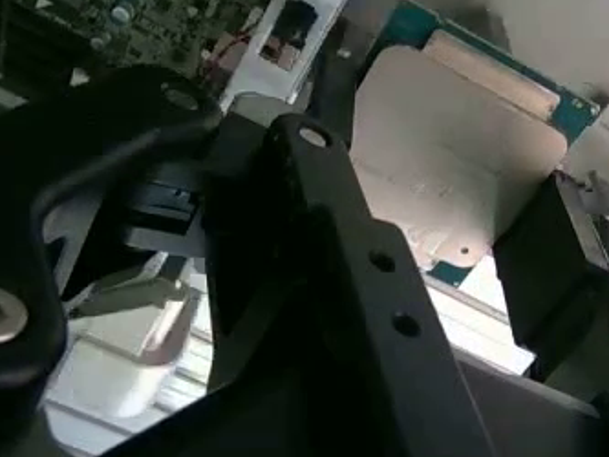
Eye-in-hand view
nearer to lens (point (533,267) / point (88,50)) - point (533,267)
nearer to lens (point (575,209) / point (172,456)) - point (172,456)
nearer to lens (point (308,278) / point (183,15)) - point (308,278)
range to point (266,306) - 9.8 cm
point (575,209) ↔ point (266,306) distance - 6.8 cm
